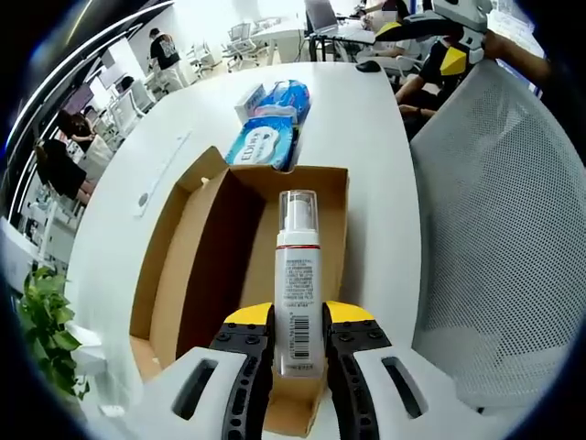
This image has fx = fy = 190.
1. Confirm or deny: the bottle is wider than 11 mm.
Yes
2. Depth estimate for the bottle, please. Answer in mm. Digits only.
87
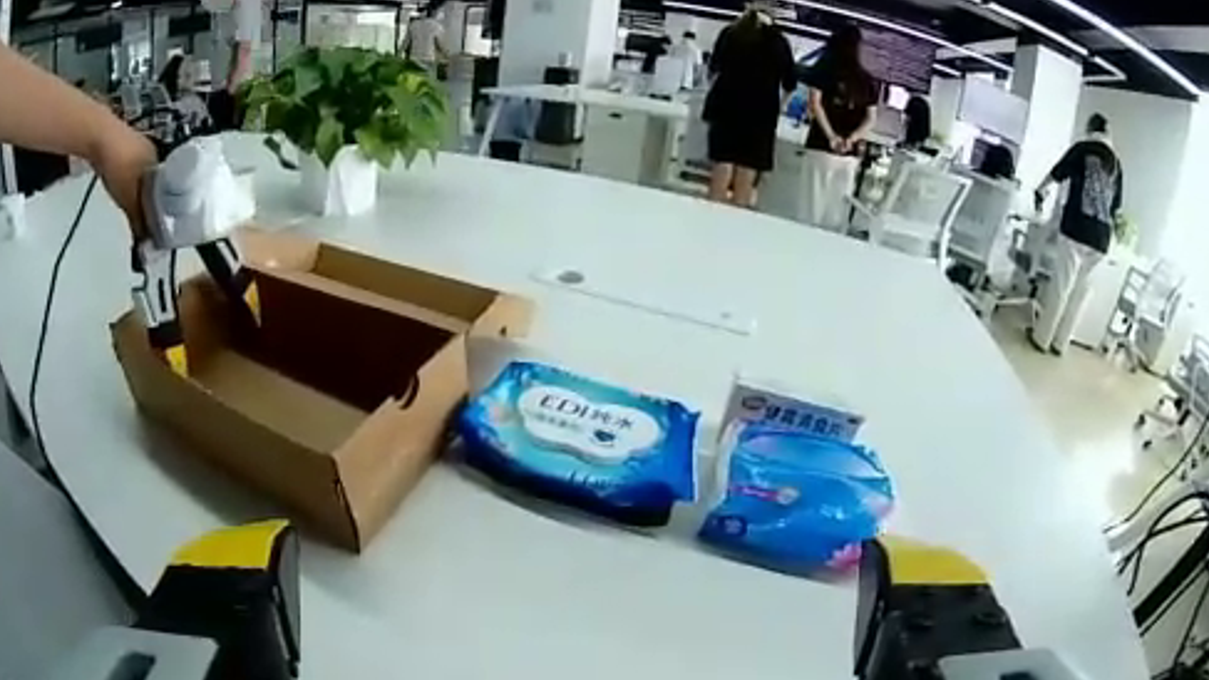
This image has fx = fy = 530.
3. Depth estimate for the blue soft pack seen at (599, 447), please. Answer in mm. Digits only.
365
